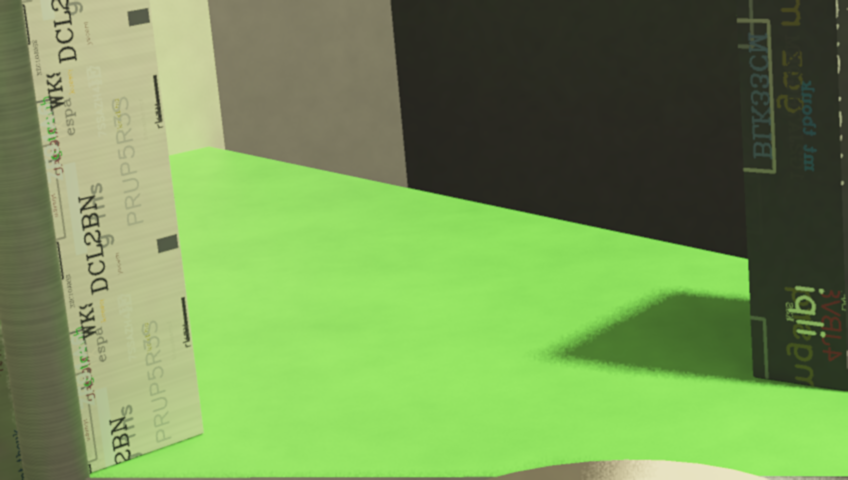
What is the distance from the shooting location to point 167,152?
654mm

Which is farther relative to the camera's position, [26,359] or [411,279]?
[411,279]

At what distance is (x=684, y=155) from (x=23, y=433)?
0.591 meters

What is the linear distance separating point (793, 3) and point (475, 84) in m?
0.622

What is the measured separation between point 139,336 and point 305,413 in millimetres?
75

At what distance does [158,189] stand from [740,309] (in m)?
0.259

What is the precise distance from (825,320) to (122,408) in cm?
25.4

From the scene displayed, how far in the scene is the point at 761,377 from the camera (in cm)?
68.6

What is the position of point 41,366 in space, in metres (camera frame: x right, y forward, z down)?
(-0.124, 0.596, 0.041)

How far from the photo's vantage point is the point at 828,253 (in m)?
0.655

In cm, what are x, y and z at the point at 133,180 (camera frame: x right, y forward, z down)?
(-10.2, 64.7, -2.1)

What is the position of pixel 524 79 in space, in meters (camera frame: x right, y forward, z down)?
(0.066, 1.211, -0.105)

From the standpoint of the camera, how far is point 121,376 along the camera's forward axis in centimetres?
65.5

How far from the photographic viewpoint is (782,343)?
677 millimetres

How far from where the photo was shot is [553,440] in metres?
0.645

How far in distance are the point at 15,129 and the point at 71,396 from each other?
0.299 feet

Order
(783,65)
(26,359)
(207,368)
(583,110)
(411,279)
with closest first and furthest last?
(26,359) → (783,65) → (207,368) → (411,279) → (583,110)

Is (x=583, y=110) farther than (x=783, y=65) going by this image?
Yes

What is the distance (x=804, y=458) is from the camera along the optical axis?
609mm

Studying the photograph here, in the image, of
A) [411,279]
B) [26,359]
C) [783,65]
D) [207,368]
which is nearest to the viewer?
[26,359]

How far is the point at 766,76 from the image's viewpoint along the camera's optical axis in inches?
25.70

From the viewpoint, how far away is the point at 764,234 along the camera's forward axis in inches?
26.36

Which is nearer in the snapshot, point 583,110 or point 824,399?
point 824,399
